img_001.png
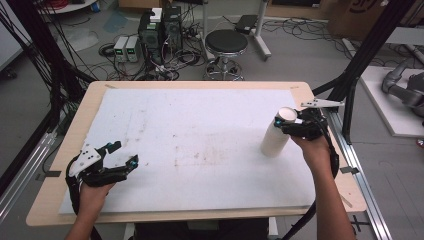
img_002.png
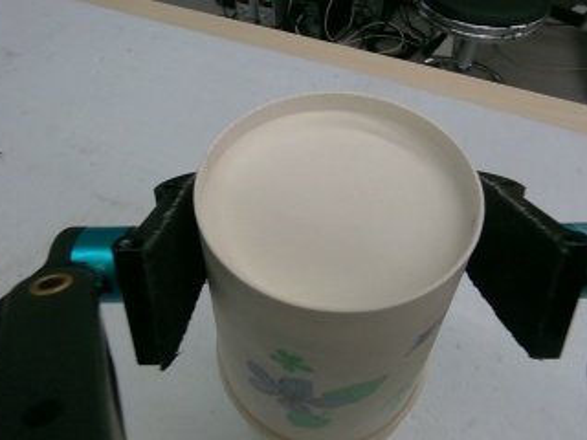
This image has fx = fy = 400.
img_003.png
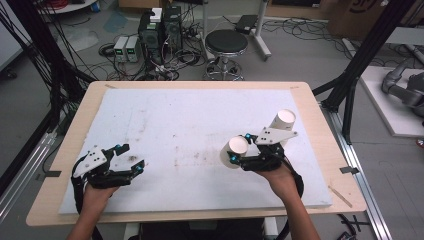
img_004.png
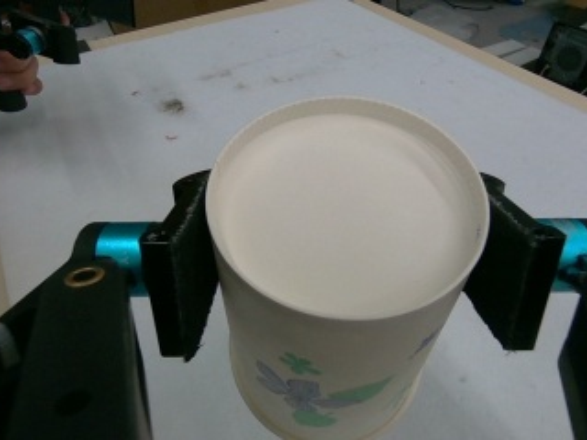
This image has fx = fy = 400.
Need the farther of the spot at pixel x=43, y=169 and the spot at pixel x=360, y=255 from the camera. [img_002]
The spot at pixel x=43, y=169.
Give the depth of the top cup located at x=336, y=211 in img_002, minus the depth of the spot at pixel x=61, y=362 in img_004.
1.5 inches.
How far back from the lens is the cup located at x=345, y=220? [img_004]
3.4 inches.
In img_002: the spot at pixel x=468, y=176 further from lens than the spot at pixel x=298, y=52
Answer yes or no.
No.
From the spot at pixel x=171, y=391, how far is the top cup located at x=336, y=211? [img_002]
7.5 inches.
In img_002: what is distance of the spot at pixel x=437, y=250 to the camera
3.2 inches.
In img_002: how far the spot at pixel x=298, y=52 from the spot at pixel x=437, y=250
16.7 inches.
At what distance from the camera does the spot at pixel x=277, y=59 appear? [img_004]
18.5 inches.
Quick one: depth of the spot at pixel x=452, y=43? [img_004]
19.9 inches.
